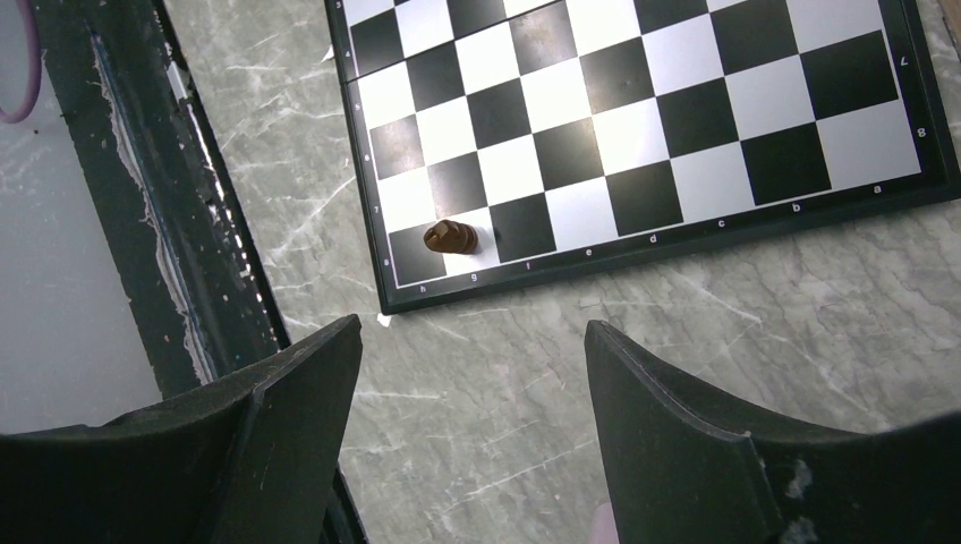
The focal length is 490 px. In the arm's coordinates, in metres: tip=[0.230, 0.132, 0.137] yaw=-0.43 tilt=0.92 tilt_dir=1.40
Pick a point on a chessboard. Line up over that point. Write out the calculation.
Chessboard: pixel (626, 130)
Going straight down, the gripper lands at: (555, 304)
Offset right in the image ≈ 0.039 m
Offset up in the image ≈ 0.088 m
Image right, in the arm's axes = (cos(yaw), sin(yaw)) = (cos(-0.43), sin(-0.43)) = (0.909, -0.417)
Image up, in the arm's axes = (-sin(yaw), cos(yaw)) = (0.417, 0.909)
Move = offset right × image right + offset up × image up = 0.039 × (0.909, -0.417) + 0.088 × (0.417, 0.909) = (0.072, 0.064) m
Goal = tip + move = (0.230, 0.132) + (0.072, 0.064) = (0.302, 0.196) m
Distance to move = √(0.072² + 0.064²) = 0.096 m
Lined up already (within 0.02 m)? 0.096 ≥ 0.02, so no
